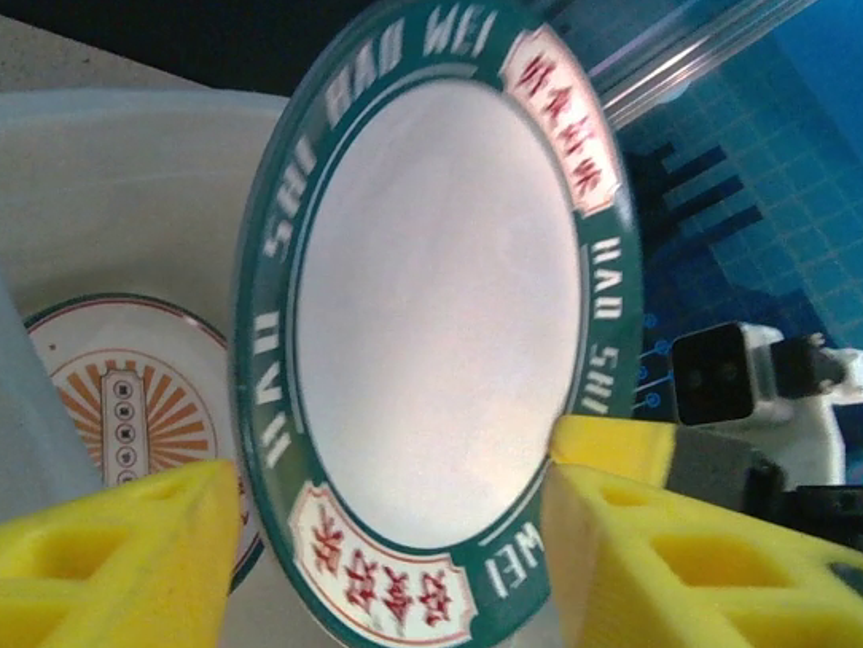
> How far forward is the lettered plate at column 438, row 290, measured from the fingertips along where the gripper points?
[A] 559 millimetres
[B] 164 millimetres
[C] 88 millimetres
[D] 302 millimetres
C
> I need to center on the lettered plate at column 438, row 290. Shift left or right?
[A] left
[B] right
B
